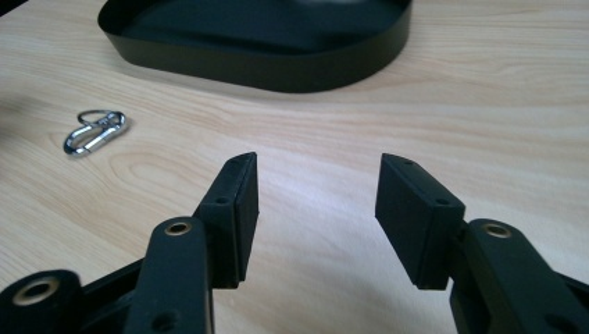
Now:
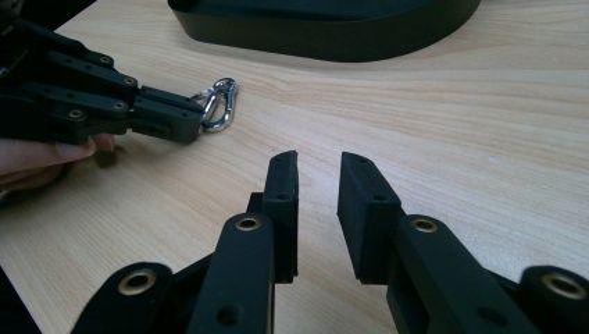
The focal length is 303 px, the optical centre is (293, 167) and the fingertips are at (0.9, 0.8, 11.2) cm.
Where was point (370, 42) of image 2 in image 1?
[311, 75]
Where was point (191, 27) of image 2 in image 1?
[125, 49]
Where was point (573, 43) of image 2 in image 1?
[484, 82]
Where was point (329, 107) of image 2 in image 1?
[275, 140]
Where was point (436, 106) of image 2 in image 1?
[375, 139]
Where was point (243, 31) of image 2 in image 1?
[184, 58]
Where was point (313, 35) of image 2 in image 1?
[256, 66]
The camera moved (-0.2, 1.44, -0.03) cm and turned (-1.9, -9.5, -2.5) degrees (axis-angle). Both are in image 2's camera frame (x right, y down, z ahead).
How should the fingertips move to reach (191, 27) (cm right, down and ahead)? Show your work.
Same point in image 1: (125, 49)
Lens distortion: small, but the shift is too small to rely on once the turn is undone
Depth ≈ 28.2 cm
Right of the camera ≈ -9.6 cm
Down from the camera ≈ -13.2 cm
Offset = (right, down, depth) - fingertips = (-9.6, -13.2, 28.2) - (0.9, 0.8, 11.2) = (-10.5, -14.0, 17.0) cm
Between the fingers? no
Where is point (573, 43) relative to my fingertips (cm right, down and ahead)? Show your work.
Same point in image 1: (484, 82)
Lens distortion: small
Corrected for the turn = (484, 82) rotated by (1.9, 9.5, 2.5) degrees = (570, 70)
Disparity in y = 70 - 43 = 27 px
Pixels from centre = 70 - 167 = -97 px
Depth = (focal length · move down - pixels from centre · move ahead) / disparity = (303 · 1.44 - (-97) · (-0.03)) / 27 = (436.32 - 2.91) / 27 = 433.41 / 27 = 16.1 cm
Right of the camera = (x - centre x) · depth / focal length = (573 - 293) · 16.1 / 303 = 14.9 cm
Down from the camera = (y - centre y) · depth / focal length = (43 - 167) · 16.1 / 303 = -6.6 cm
Offset = (right, down, depth) - fingertips = (14.9, -6.6, 16.1) - (0.9, 0.8, 11.2) = (14.0, -7.4, 4.9) cm
Between the fingers? no
